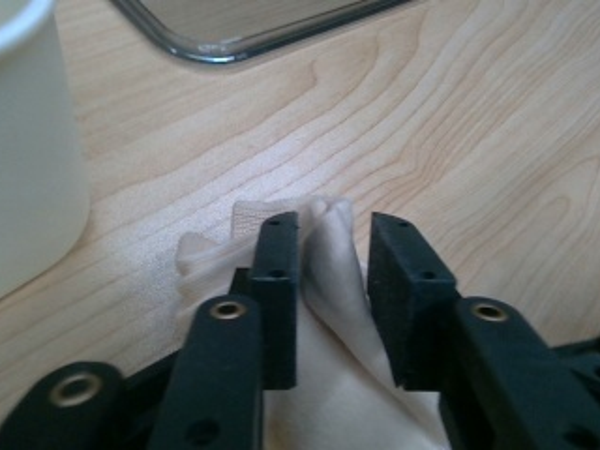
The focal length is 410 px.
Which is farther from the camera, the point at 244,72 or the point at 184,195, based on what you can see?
the point at 244,72

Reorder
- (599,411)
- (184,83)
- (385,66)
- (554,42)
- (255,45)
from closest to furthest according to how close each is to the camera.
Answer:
(599,411), (184,83), (255,45), (385,66), (554,42)

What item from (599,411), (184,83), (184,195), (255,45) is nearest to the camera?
(599,411)

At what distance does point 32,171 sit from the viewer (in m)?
0.09

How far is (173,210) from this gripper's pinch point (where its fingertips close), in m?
0.06

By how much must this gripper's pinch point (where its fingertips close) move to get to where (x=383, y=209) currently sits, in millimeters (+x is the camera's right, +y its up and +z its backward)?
(25, 14, -51)

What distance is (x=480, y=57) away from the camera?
24.5cm

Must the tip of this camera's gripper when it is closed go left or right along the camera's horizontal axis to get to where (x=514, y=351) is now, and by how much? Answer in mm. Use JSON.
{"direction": "right", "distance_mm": 24}

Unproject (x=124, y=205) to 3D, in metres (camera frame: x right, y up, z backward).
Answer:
(-0.059, 0.007, -0.136)

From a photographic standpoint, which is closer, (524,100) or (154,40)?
(154,40)

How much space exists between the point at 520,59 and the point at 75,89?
0.25 metres

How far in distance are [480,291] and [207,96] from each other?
0.14m

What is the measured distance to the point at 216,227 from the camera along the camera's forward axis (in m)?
0.14

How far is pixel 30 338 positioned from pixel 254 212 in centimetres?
7.2

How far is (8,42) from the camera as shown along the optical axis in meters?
0.06

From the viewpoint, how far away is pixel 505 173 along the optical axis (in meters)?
0.20

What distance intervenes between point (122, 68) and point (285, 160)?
7.8 centimetres

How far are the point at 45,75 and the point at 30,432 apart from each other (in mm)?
60

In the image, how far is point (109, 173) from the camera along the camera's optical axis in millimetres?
141

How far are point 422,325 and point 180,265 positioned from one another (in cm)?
7.5

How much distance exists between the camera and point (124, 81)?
0.16 meters

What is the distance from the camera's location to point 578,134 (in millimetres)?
229

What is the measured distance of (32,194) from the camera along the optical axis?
0.294 feet

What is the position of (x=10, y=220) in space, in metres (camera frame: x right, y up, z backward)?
(-0.065, 0.001, -0.090)

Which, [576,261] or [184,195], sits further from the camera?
[576,261]

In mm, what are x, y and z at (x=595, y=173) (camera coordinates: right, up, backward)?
(155, 27, -214)

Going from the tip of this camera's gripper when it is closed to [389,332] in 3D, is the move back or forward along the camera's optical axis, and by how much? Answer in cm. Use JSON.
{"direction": "back", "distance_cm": 2.7}
